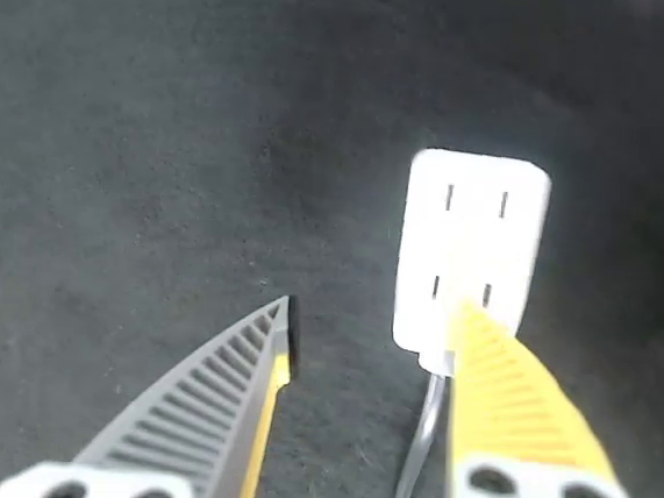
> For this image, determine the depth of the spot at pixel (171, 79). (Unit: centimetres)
15 centimetres
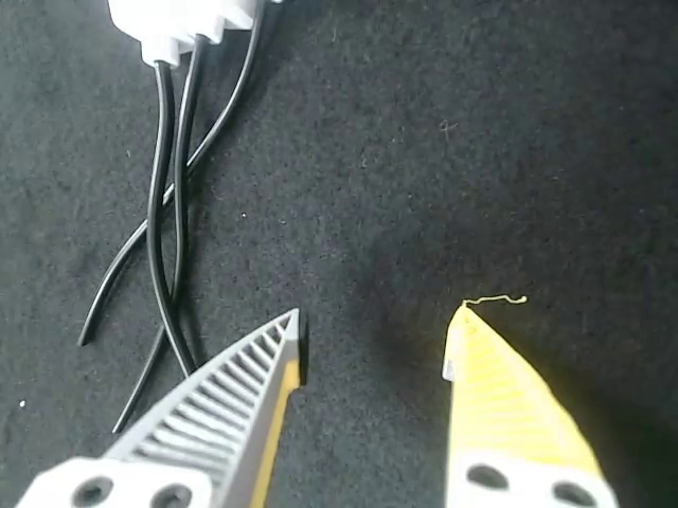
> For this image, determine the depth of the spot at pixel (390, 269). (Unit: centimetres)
14 centimetres
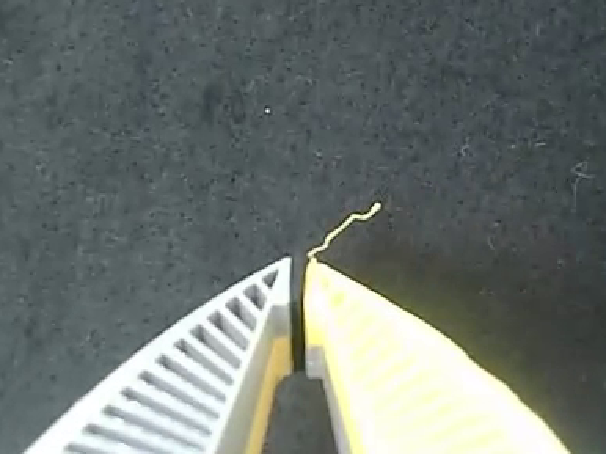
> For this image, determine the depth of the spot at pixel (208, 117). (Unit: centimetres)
16 centimetres
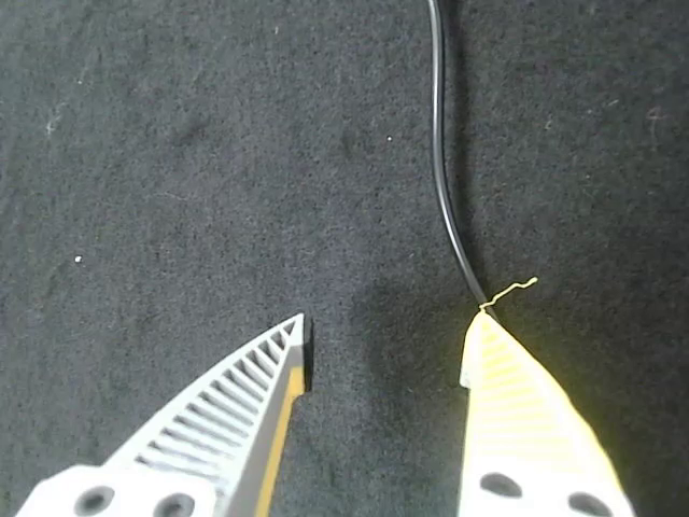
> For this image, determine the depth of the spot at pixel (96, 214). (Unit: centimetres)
18 centimetres
